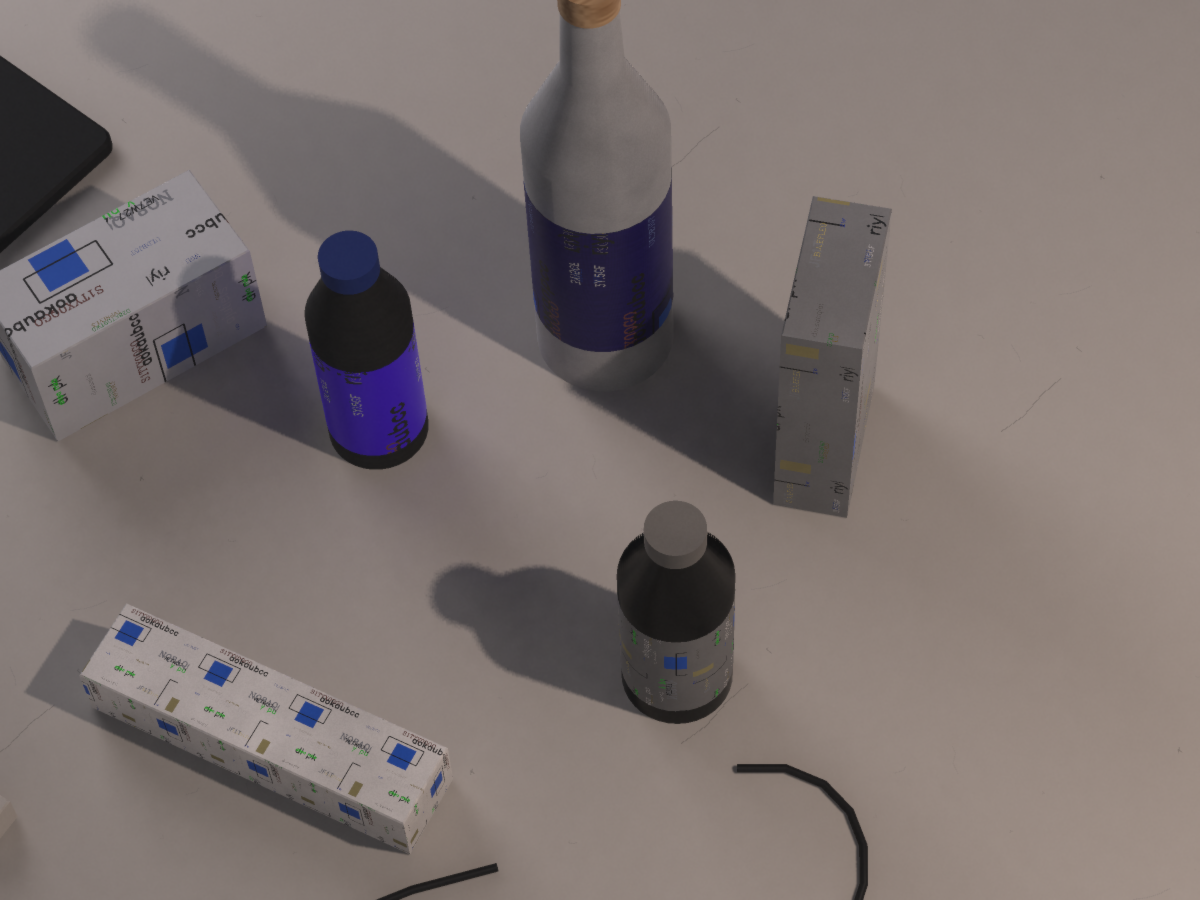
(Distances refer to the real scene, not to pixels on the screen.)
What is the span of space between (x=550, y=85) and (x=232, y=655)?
0.330m

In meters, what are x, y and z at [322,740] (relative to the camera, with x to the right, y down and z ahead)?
(-0.138, 0.145, 1.435)

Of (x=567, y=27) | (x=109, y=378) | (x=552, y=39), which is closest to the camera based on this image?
(x=567, y=27)

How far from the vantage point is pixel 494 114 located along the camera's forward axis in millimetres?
1680

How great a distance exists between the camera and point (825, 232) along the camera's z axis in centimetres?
142.7

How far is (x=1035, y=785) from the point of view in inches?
57.20

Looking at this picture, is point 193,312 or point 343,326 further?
point 193,312

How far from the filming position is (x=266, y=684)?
1.451 meters

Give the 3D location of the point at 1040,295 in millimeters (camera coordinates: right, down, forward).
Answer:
(246, -86, 1605)

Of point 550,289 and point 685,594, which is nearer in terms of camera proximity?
point 685,594

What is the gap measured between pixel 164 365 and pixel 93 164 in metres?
0.155

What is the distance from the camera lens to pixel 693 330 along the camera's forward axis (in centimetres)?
159.9

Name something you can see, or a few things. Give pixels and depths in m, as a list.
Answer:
- bottle (365,355): 1.462 m

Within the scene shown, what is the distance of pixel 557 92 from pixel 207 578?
1.089ft

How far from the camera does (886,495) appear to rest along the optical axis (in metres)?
1.542

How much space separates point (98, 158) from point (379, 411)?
27.6 cm

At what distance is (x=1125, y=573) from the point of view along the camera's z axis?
1.513 metres

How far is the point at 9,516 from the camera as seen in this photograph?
155.0 centimetres
